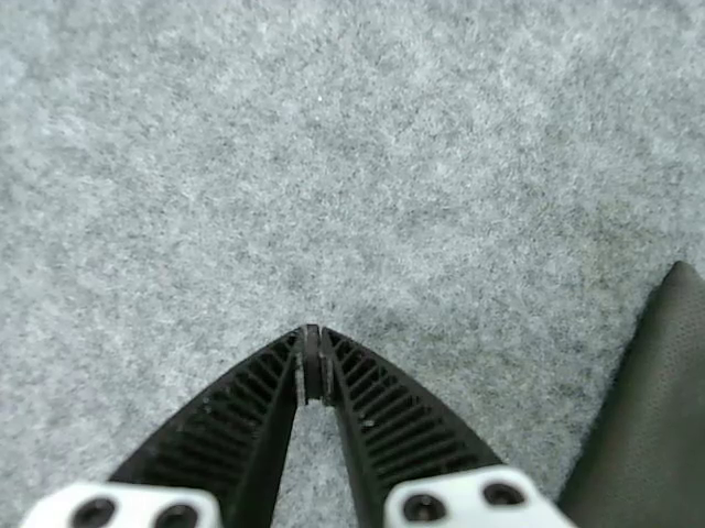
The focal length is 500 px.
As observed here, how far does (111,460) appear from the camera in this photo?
0.460ft

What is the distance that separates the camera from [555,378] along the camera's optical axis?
0.148 m

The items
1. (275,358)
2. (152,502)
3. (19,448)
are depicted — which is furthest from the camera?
(19,448)

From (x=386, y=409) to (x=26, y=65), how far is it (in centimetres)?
13.6

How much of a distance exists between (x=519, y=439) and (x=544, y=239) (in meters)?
0.059

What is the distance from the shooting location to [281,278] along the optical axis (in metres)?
0.144

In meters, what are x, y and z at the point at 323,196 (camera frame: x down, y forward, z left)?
(-0.018, 0.145, 0.005)

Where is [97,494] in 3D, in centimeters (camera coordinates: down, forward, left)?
(3.3, 7.0, 3.4)

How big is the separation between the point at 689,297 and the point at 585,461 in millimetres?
56

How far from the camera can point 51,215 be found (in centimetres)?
14.0

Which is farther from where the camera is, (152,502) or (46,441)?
(46,441)

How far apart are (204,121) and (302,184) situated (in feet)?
0.108

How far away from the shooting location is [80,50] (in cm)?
14.2

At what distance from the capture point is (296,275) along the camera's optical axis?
0.475ft

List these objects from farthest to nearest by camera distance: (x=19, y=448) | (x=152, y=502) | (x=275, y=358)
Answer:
1. (x=19, y=448)
2. (x=275, y=358)
3. (x=152, y=502)

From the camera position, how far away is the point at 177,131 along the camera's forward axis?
14.3cm

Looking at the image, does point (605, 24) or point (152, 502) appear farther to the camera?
point (605, 24)

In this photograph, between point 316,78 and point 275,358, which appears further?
point 316,78

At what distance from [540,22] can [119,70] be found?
124 mm

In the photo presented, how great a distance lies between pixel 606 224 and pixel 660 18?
0.217 feet

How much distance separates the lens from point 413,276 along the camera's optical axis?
0.146 meters

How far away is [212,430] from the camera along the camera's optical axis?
9.0 centimetres

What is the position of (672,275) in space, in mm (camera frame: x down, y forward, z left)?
(5, 148, -98)
